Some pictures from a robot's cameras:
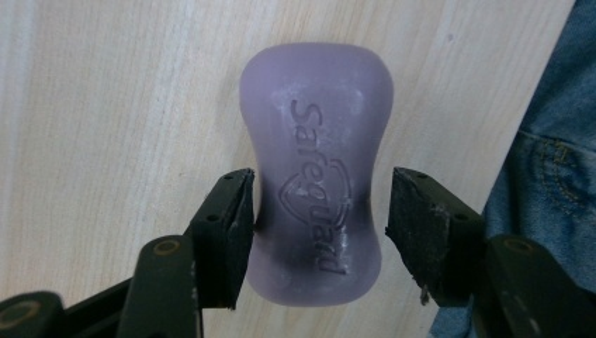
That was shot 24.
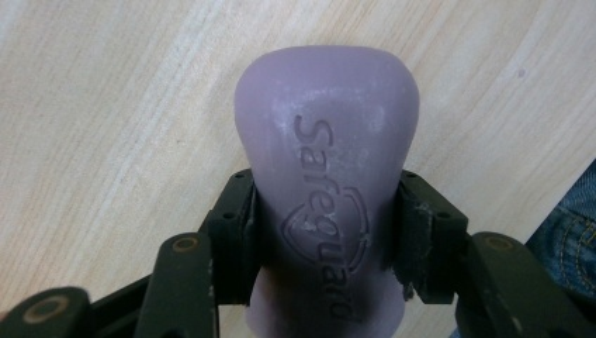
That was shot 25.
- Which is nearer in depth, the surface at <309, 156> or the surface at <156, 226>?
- the surface at <309, 156>
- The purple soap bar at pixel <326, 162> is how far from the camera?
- ~7.2 centimeters
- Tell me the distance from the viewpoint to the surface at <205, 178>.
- ~10.8 centimeters
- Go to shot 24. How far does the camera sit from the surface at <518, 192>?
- ~18.4 centimeters
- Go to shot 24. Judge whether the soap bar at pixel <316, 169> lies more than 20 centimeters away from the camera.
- no
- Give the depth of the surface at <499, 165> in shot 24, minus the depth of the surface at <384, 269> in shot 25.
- 4.8 centimeters
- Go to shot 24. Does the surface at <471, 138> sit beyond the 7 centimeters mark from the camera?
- yes
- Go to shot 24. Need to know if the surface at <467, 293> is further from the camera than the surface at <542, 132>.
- no
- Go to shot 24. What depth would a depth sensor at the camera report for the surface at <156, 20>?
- ~11.2 centimeters
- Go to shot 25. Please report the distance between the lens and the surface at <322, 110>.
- ~7.0 centimeters
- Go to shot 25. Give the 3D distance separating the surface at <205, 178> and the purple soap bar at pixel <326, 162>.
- ~5.4 centimeters
